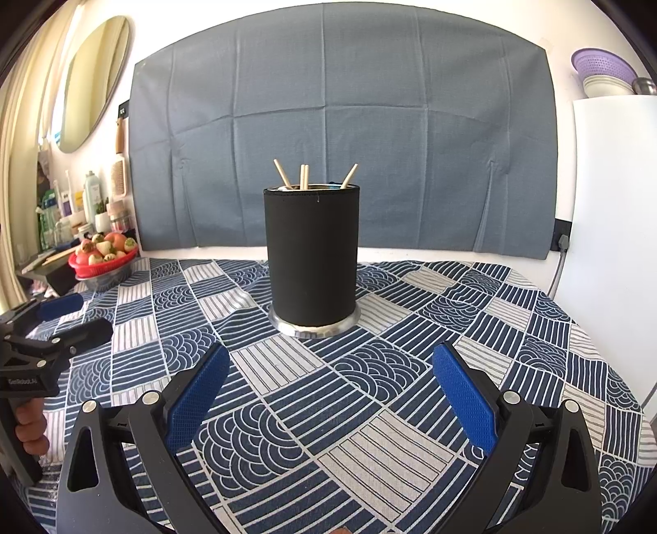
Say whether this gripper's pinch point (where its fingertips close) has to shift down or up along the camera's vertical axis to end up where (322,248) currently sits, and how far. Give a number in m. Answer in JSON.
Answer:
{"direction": "up", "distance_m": 0.061}

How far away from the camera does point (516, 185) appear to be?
0.438 meters

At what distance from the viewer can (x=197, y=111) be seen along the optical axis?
1.488 feet

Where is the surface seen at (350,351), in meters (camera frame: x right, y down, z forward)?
(0.024, 0.082, 0.258)

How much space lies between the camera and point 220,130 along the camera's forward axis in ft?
1.541

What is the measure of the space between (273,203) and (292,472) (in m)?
0.235

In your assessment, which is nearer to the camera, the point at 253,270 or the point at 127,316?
the point at 127,316

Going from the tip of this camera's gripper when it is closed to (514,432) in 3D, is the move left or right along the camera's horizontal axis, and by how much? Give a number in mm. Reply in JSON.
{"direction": "right", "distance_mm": 49}

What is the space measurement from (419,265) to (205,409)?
44.8 cm

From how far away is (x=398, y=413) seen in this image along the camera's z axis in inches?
7.08

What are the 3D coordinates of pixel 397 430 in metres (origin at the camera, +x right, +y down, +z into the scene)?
(0.054, 0.122, 0.164)

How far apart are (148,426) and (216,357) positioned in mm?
46

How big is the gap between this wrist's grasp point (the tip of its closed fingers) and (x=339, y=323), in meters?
0.164

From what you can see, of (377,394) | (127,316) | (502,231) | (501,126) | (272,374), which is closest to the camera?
(377,394)

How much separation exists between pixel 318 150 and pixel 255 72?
0.247 meters

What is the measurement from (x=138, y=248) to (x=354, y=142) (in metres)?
0.513

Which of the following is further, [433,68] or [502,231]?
[502,231]

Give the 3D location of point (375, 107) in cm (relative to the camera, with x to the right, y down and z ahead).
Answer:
(9.5, -33.5, 42.4)

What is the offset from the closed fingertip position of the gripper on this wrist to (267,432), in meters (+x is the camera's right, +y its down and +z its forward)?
(-0.048, 0.087, 0.035)

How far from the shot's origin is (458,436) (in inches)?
5.85

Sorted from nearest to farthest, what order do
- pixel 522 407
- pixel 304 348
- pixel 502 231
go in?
pixel 522 407 < pixel 304 348 < pixel 502 231

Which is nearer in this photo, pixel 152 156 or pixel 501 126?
pixel 501 126

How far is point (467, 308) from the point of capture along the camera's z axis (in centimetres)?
31.9

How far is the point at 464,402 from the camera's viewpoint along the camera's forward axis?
0.071 meters

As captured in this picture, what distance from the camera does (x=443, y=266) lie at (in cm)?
44.8

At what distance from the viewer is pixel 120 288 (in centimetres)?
38.1

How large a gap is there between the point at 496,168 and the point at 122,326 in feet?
2.487
